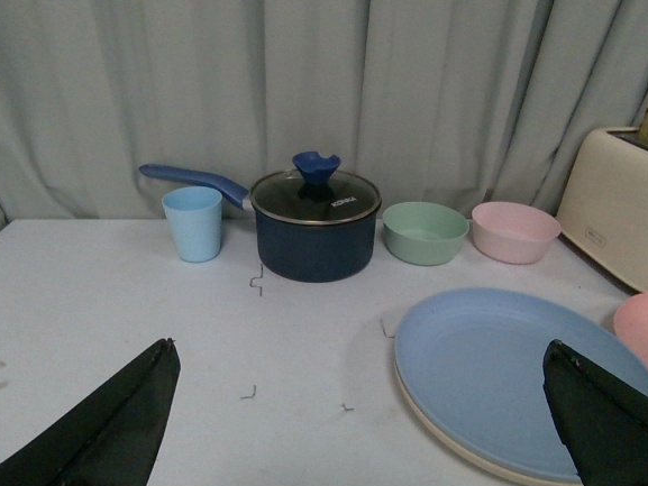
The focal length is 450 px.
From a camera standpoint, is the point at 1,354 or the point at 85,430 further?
the point at 1,354

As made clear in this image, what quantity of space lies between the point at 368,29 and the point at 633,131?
402mm

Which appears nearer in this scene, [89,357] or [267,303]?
[89,357]

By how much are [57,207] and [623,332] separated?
2.508ft

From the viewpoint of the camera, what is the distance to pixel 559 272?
610 millimetres

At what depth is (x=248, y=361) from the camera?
44.5cm

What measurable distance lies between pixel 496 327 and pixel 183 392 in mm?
330

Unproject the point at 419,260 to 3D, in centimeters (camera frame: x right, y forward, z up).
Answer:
(12.9, 61.0, -2.4)

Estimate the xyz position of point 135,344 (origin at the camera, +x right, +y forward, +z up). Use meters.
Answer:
(-0.199, 0.465, -0.107)

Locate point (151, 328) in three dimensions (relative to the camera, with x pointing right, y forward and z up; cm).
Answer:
(-19.1, 48.7, -9.4)

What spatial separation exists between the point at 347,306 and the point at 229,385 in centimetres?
17.1

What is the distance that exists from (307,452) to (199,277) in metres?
0.29

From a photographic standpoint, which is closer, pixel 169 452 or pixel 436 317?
pixel 169 452

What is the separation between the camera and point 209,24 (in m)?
0.53

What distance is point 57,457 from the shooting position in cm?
6.4

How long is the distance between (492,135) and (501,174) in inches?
3.21

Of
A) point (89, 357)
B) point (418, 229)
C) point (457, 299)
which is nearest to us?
point (89, 357)

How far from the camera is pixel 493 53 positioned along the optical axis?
22.77 inches

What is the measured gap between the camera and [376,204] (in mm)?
561

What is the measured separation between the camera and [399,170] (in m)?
0.65

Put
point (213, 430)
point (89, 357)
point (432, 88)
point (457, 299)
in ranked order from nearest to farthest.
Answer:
point (213, 430) → point (89, 357) → point (457, 299) → point (432, 88)

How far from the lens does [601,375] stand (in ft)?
0.28

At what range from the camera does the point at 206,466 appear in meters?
0.35
